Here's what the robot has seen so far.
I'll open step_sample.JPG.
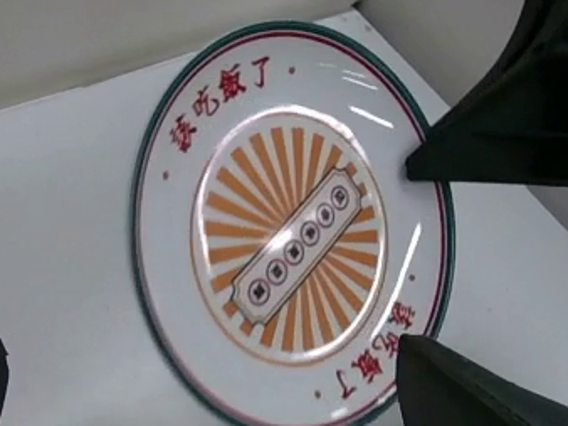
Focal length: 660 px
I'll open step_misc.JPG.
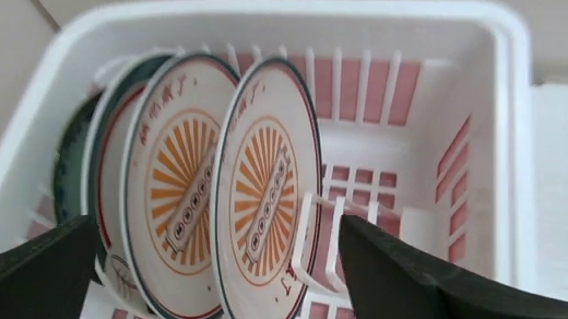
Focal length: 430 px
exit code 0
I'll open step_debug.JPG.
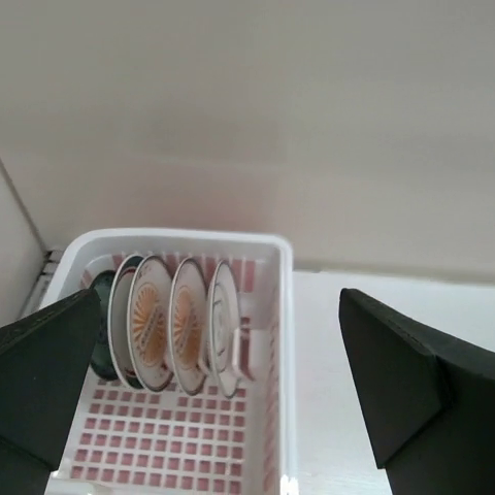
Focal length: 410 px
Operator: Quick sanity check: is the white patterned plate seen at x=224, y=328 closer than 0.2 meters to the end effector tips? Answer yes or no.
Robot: no
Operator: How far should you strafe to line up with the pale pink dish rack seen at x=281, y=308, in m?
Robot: right: 0.068 meters
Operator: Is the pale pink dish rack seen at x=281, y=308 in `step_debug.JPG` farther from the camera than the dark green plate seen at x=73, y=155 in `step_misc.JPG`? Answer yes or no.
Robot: yes
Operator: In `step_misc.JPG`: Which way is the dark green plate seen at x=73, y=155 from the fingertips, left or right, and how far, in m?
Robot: left: 0.086 meters
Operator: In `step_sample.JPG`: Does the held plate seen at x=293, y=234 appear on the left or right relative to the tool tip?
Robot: right
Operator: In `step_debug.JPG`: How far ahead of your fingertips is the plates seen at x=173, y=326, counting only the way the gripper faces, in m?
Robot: 0.160 meters
